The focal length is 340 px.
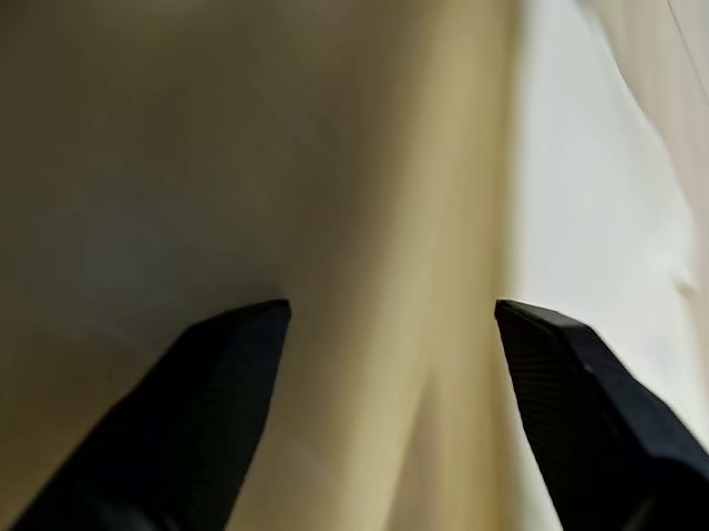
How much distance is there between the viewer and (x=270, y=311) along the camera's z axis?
0.086 m

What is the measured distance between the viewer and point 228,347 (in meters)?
0.066

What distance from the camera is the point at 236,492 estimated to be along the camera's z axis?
7.0 centimetres

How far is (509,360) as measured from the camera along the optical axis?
0.090 meters

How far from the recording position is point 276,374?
0.291 feet

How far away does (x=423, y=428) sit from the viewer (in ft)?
0.406

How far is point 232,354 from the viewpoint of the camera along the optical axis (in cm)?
6.7

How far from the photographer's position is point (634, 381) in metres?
0.059
